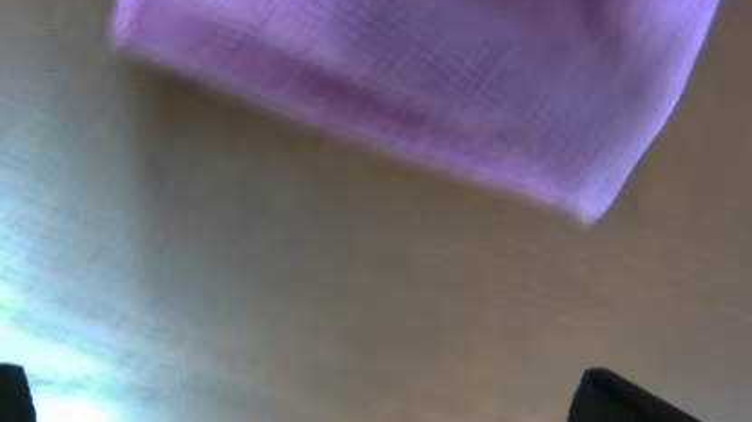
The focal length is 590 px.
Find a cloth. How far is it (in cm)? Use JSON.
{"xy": [457, 8], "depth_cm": 13.5}
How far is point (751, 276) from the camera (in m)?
0.198
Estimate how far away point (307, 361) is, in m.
0.175
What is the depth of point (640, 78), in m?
0.152
